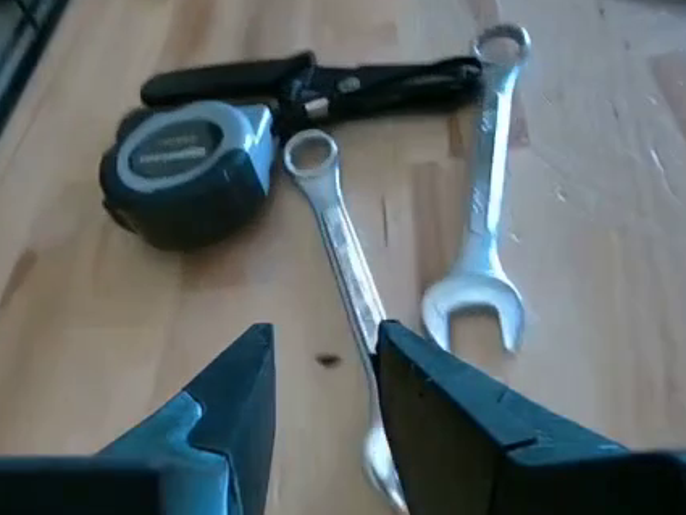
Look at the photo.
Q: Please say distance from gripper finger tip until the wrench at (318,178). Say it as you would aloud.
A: eleven centimetres
